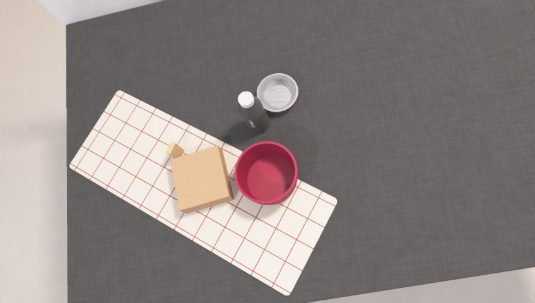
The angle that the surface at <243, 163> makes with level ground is 85°.
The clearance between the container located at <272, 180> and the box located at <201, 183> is 26mm.
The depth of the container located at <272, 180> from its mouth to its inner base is 66mm.
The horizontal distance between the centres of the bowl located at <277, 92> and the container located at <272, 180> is 194mm.
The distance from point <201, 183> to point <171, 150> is 98mm.
